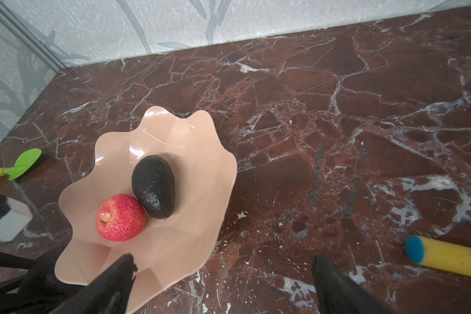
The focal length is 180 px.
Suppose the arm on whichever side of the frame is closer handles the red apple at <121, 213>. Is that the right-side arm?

no

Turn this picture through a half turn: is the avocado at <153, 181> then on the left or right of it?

right

